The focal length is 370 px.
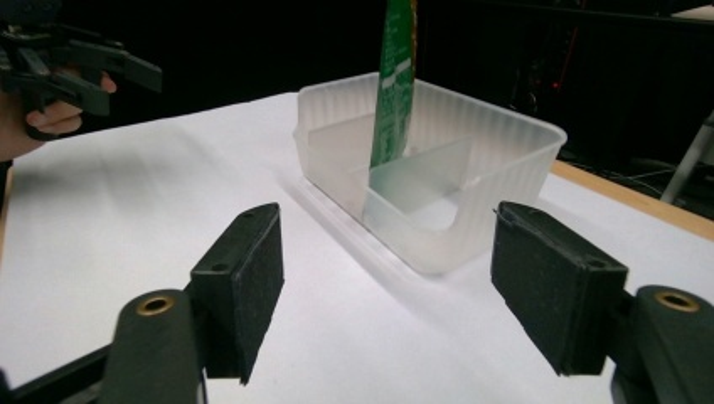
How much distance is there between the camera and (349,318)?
0.843 feet

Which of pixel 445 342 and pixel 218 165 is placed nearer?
pixel 445 342

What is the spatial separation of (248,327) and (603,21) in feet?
3.797

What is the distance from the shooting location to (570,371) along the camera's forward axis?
0.072 metres

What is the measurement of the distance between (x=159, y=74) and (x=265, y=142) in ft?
0.502

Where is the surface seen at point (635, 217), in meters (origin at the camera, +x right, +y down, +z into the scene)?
(0.274, 0.016, 0.356)

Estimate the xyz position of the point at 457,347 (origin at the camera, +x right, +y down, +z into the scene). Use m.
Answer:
(0.066, 0.095, 0.238)

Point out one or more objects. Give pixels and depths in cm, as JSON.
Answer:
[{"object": "packet", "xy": [393, 83], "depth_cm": 28.9}]

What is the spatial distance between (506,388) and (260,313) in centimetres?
19.6

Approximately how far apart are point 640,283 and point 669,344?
0.968 feet

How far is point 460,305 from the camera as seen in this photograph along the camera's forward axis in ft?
0.874

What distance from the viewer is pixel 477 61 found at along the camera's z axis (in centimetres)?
168.1

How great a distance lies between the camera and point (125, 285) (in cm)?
27.9

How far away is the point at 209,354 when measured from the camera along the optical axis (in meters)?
0.070

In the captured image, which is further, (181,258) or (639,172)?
(639,172)

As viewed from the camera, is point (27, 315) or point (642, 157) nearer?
point (27, 315)

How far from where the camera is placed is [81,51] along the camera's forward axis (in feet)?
1.124

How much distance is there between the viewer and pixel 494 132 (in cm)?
33.9
